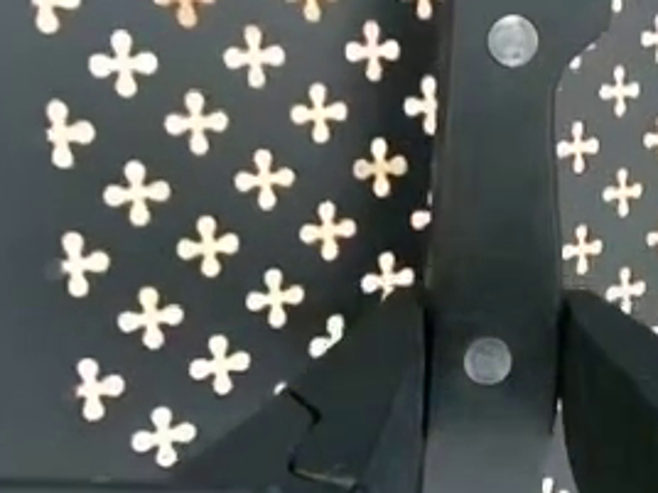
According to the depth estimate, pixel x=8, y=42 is 3.7 inches from the camera.
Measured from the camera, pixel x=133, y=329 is 4.0 inches away.
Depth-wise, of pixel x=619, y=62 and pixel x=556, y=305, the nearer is pixel x=556, y=305.
